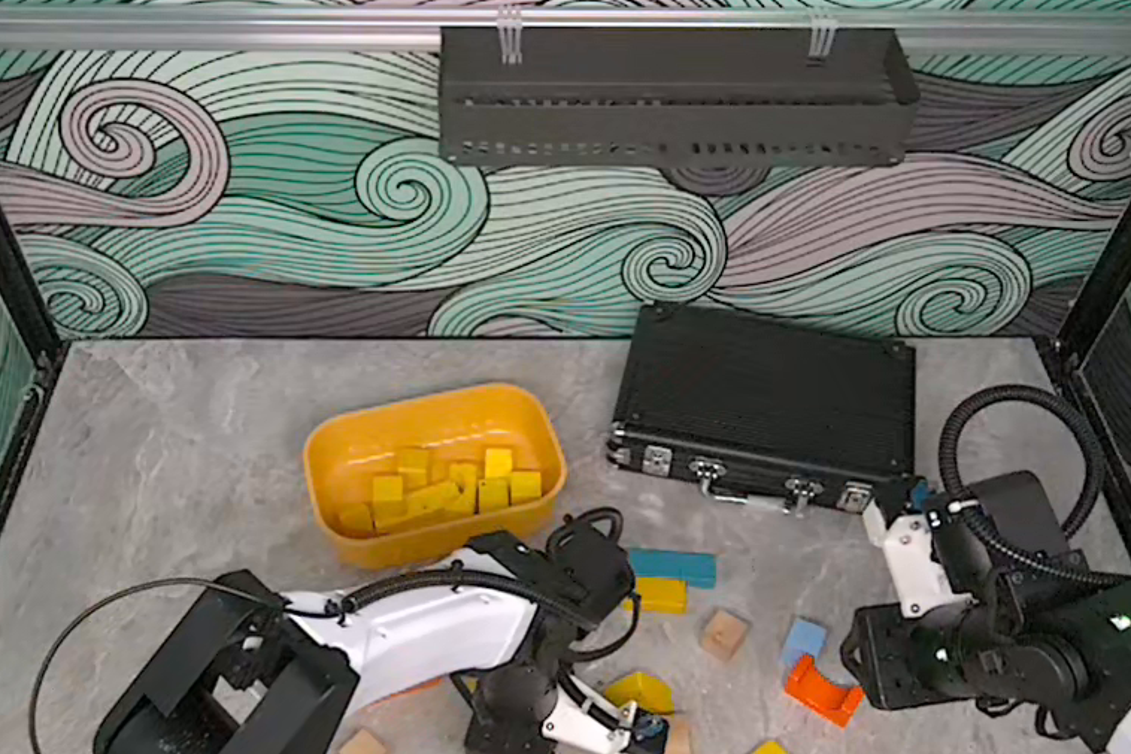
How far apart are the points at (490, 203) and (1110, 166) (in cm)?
63.5
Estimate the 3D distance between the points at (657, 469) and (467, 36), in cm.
45.0
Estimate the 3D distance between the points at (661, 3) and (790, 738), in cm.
65.5
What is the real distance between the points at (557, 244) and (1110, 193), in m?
0.579
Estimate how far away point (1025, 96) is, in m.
1.042
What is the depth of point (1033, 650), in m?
0.544
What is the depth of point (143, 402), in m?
1.186
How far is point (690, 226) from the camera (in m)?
1.172
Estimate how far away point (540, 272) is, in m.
1.211
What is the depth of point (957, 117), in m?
1.049
